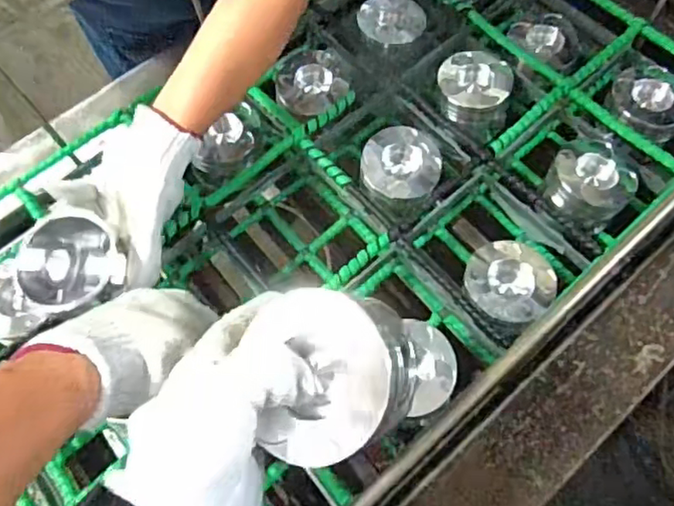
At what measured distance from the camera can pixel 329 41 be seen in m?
0.759

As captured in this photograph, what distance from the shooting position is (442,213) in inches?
27.14

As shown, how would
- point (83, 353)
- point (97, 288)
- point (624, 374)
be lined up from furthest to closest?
point (624, 374) > point (97, 288) > point (83, 353)

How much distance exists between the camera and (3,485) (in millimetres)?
316

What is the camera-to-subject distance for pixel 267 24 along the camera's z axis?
550 mm

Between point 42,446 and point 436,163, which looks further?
point 436,163

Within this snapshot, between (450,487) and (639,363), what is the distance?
22.4cm

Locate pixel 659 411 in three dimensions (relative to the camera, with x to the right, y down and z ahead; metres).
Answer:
(0.644, 0.308, 1.232)

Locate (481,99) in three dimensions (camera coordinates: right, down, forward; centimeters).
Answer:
(17.0, -18.2, 68.8)

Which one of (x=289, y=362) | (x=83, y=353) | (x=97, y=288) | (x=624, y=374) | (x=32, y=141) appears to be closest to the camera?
(x=289, y=362)

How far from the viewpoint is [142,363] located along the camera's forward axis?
1.345 ft

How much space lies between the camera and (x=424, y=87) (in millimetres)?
717

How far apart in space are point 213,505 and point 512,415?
0.375 m

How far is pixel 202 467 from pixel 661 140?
2.014 ft

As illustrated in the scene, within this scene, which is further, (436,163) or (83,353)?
(436,163)

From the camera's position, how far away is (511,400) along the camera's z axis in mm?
600

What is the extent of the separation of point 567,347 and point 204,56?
17.73 inches

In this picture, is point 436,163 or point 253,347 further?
point 436,163

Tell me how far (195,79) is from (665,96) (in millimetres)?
517

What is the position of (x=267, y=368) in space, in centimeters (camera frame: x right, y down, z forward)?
(-3.5, 5.7, 32.0)

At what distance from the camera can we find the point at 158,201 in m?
0.544

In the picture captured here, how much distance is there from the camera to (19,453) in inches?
12.74

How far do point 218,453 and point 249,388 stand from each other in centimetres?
3.2
